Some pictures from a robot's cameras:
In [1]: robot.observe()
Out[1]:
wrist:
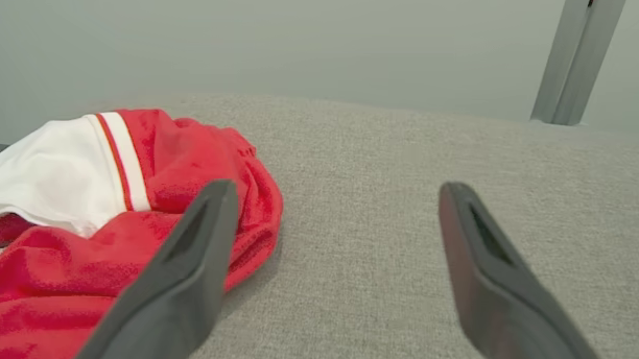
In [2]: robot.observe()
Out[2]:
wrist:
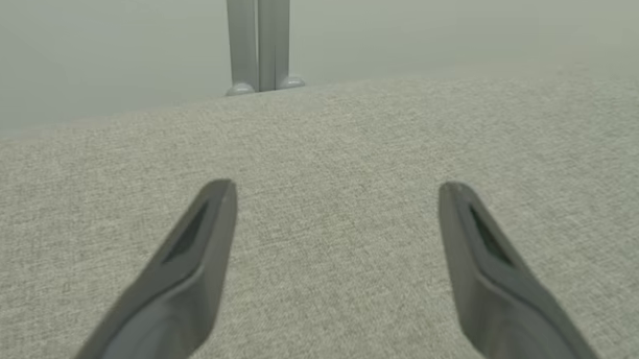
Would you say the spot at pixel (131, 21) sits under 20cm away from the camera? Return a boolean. False
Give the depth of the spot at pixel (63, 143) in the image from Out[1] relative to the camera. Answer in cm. Roughly 29.1cm
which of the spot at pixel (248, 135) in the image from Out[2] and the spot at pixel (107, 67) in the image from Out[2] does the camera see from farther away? The spot at pixel (107, 67) in the image from Out[2]
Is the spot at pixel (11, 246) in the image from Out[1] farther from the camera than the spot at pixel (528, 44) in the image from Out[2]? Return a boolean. False
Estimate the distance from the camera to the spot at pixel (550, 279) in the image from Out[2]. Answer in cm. Roughly 18.4cm
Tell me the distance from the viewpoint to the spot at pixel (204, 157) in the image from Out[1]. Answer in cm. Roughly 24.7cm
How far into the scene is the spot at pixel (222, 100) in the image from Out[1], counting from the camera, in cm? Roughly 46.1cm
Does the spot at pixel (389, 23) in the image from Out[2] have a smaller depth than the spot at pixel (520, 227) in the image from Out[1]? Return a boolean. False
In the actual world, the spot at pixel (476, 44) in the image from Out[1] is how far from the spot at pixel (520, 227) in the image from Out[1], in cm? Roughly 47.1cm
